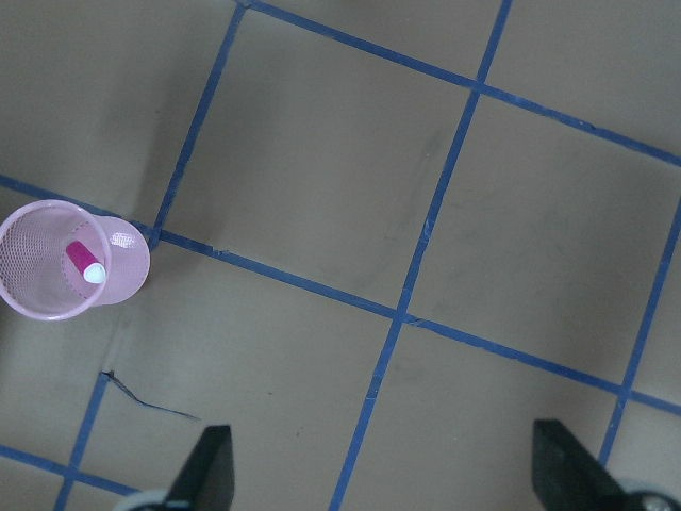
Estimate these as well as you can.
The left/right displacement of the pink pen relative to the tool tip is 205 mm left.
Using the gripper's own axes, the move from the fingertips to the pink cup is 266 mm left, 2 mm up and 260 mm forward.
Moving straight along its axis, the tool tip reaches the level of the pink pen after 215 mm.
